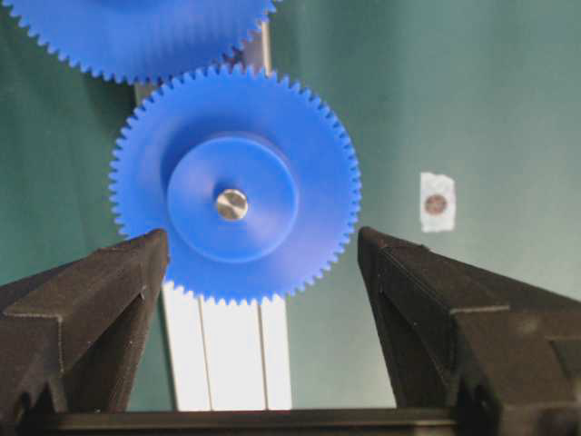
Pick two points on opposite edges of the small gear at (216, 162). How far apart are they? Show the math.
Real size ≈ 9.5 cm
Opposite edges: (152, 96), (322, 270)
Size in the image = √((322 − 152)² + (270 − 96)²) = 243 px
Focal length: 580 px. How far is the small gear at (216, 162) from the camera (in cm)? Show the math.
Distance from the camera = focal length × real size / size in the image = 580 × 9.5 / 243 = 22.7 cm
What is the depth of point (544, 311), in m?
0.10
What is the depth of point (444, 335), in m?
0.11
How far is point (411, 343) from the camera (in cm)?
13.5
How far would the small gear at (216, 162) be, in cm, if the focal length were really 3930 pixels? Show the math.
Distance from the camera = focal length × real size / size in the image = 3930 × 9.5 / 243 = 153.6 cm
